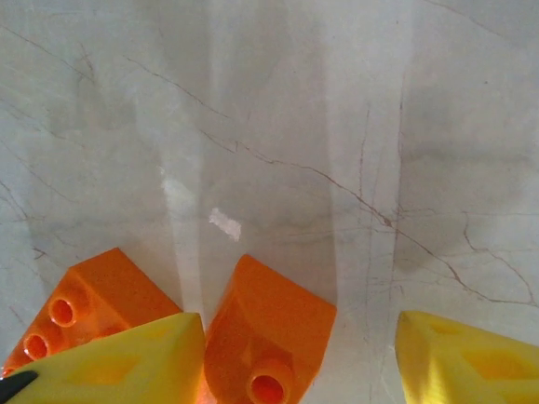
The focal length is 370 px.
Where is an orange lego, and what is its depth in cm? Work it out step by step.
Pixel: (270, 337)
Edge pixels: (209, 325), (317, 372)
Apparent span = √((317 − 209)² + (372 − 325)²) = 118 px
True span ≈ 2.9 cm
Distance from the camera = focal length × true span / apparent span = 370 × 2.9 / 118 = 9.1 cm
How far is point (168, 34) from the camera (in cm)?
10.3
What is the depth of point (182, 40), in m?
0.102
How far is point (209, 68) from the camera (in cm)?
10.2
